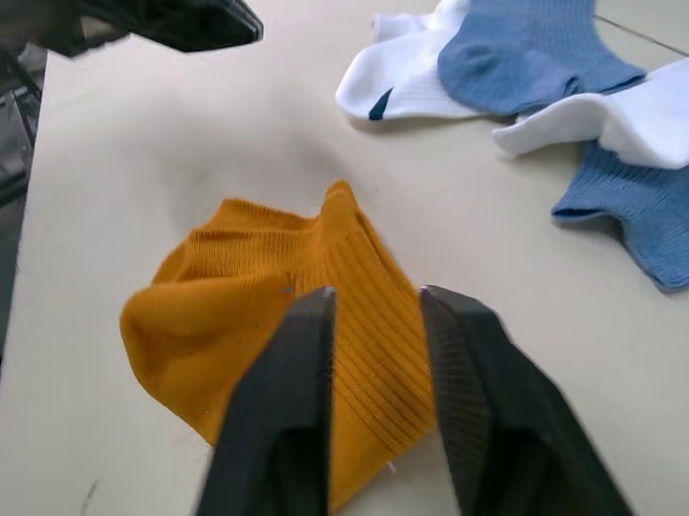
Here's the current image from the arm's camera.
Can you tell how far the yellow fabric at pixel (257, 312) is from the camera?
15.2 centimeters
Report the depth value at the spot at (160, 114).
31.1 centimeters
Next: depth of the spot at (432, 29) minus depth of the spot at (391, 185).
4.9 centimeters
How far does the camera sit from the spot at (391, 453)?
11.8 centimeters
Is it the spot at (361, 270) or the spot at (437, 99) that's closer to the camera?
the spot at (361, 270)
